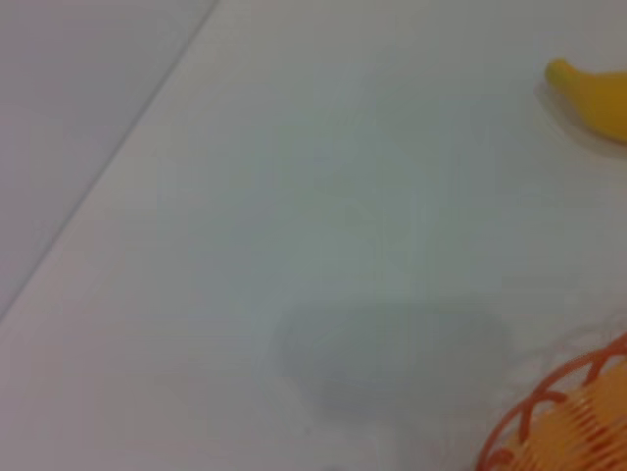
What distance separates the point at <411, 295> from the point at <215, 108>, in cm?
~21.0 centimeters
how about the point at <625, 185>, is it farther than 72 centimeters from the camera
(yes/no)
no
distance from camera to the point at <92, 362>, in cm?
32.4 centimeters or so.
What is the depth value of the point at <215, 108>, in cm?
42.6 centimeters, roughly.
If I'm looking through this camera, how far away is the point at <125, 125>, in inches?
16.3 inches.
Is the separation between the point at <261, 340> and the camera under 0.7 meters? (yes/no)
yes
